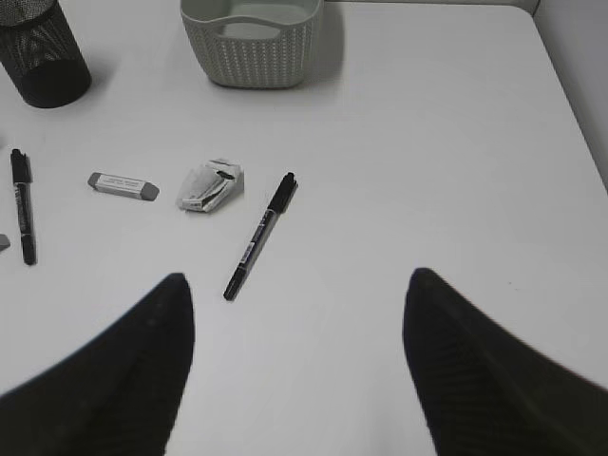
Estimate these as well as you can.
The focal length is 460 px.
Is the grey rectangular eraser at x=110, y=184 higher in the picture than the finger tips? yes
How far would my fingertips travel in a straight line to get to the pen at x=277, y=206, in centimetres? 31.2 cm
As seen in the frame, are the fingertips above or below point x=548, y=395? above
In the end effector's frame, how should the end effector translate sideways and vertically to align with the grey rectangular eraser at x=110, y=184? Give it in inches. left: 6.9 in, down: 3.5 in
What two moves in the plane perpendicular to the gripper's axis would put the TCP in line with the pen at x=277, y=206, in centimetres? left: 1.7 cm, down: 10.2 cm
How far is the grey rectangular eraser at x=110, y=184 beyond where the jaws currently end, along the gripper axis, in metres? 0.320 m
